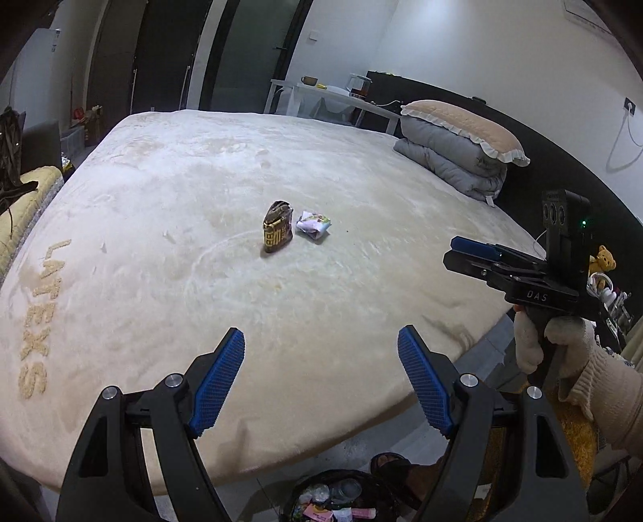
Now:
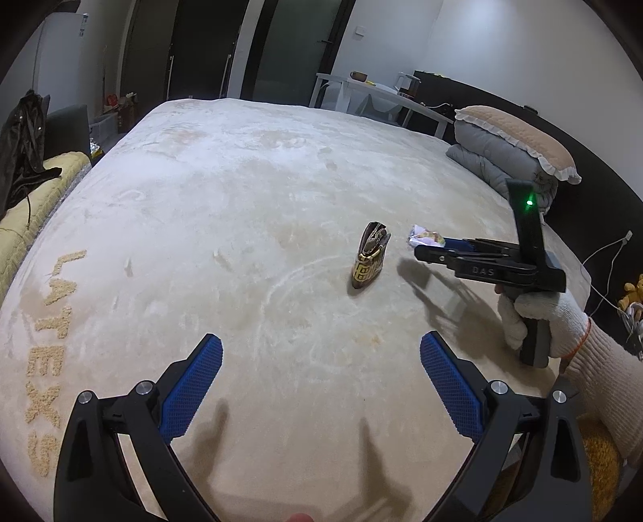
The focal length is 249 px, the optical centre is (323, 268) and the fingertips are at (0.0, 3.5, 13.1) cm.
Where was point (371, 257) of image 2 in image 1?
[272, 225]
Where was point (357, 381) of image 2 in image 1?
[257, 313]
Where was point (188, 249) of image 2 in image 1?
[145, 232]
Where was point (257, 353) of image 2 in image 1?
[186, 293]
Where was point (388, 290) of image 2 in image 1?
[295, 254]
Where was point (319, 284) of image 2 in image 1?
[239, 250]
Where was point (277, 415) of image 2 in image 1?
[195, 331]
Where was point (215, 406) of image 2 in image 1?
[155, 326]
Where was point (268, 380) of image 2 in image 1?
[192, 309]
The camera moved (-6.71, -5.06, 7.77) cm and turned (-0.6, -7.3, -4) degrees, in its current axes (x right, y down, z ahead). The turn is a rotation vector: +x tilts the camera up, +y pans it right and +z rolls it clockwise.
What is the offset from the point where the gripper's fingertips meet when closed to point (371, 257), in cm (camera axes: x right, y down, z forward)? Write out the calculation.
Same point in image 1: (272, 225)
Lens distortion: small
Without the rotation = (272, 225) rotated by (0.6, 7.3, 4) degrees = (307, 221)
Shift in x = 307 − 371 = -64 px
Pixels from centre = 307 − 323 = -16 px
Depth = (focal length × move right − pixels from centre × move ahead) / shift = (249 × (-6.71) − (-16) × 7.77) / (-64) = (-1670.79 − (-124.32)) / (-64) = -1546.47 / (-64) = 24.2 cm
Right of the camera = (x − centre x) × depth / focal length = (371 − 323) × 24.2 / 249 = 4.7 cm
Down from the camera = (y − centre y) × depth / focal length = (257 − 268) × 24.2 / 249 = -1.1 cm
From the fingertips = (right, down, depth) − fingertips = (4.7, -1.1, 24.2) − (0.0, 3.5, 13.1) = (4.7, -4.6, 11.1) cm
Is that point where the fingertips would close? no
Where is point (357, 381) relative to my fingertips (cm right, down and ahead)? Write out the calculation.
Same point in image 1: (257, 313)
Lens distortion: too large to triangulate
Depth ≈ 18.4 cm
Right of the camera ≈ 2.7 cm
Down from the camera ≈ 9.1 cm
From the fingertips = (right, down, depth) − fingertips = (2.7, 9.1, 18.4) − (0.0, 3.5, 13.1) = (2.7, 5.6, 5.3) cm
Is that point where the fingertips would close? no
